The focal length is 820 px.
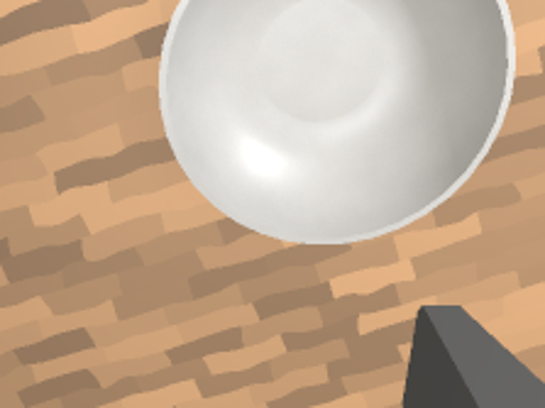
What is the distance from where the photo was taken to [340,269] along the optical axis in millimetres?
411

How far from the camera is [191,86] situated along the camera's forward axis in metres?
0.343

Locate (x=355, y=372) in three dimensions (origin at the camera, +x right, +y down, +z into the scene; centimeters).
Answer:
(4.3, 8.9, 43.8)

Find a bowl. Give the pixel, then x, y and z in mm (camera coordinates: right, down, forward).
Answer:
(338, 69), at (28, -59, 365)

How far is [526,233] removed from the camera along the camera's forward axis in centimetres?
41.4

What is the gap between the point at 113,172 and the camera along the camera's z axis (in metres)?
0.377

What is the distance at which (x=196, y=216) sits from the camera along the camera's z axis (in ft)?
1.281

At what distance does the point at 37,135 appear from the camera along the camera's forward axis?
1.198 feet

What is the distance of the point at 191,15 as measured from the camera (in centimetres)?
32.4

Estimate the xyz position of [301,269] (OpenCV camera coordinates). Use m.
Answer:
(0.014, 0.033, 0.409)

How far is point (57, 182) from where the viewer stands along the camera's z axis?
0.375m
